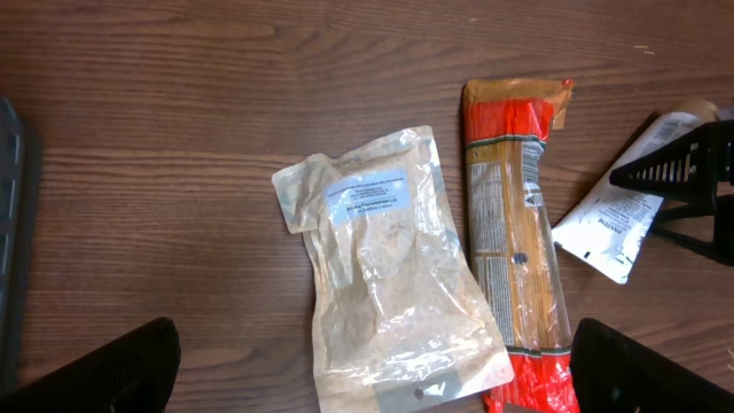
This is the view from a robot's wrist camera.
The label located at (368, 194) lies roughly 8.5 in from the fingertips.
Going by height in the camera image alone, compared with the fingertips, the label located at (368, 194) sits higher.
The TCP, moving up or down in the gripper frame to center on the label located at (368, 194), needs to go 2.1 in down.
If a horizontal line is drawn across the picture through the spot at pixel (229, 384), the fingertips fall above it.
